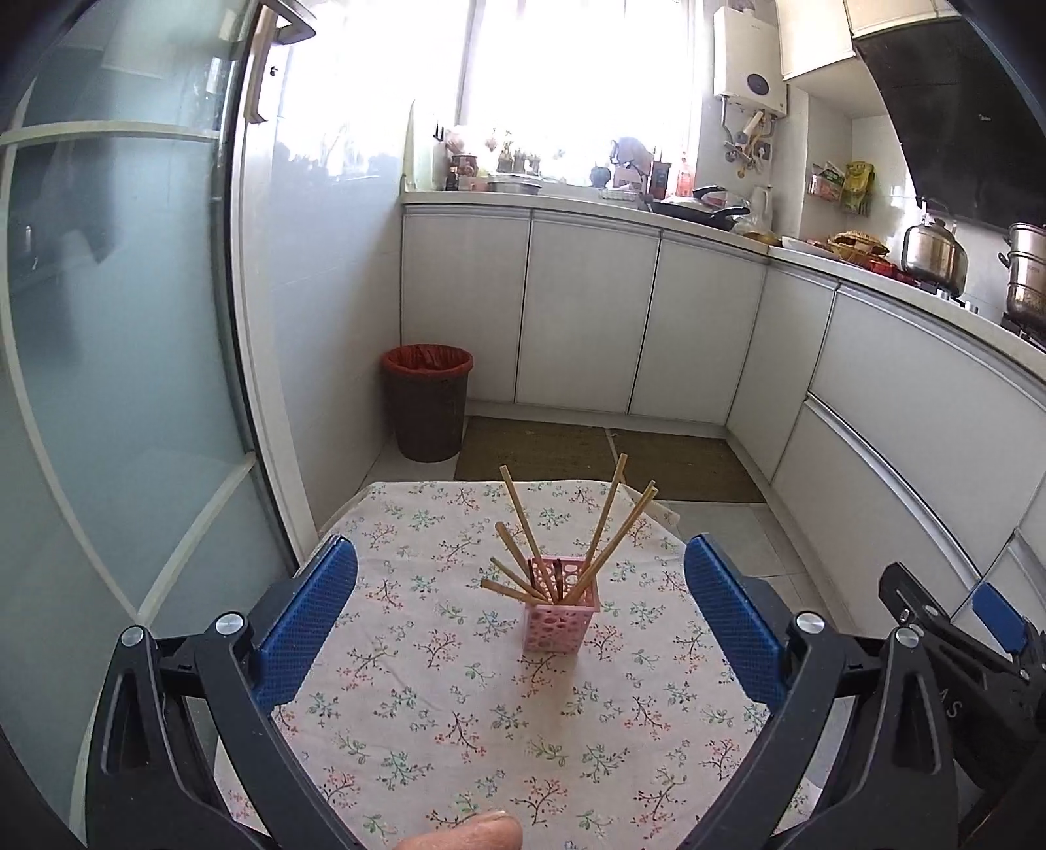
If the robot picked up the wooden chopstick at pixel (593, 544) and carried it over to the brown waste bin at pixel (426, 379), would it move up or down in the image?
a) down
b) up
=> b) up
The small pink lattice basket at pixel (554, 627) is the goal: which vertical direction on screen gets the brown waste bin at pixel (426, 379) there?
a) down
b) up
=> a) down
Is a finger opening of 10 cm too small for the brown waste bin at pixel (426, 379)?
a) Yes
b) No
=> a) Yes
Pretend the robot grabs the wooden chopstick at pixel (593, 544) and brings it to the brown waste bin at pixel (426, 379). Does the gripper carry it left or right in the frame?
a) left
b) right
=> a) left
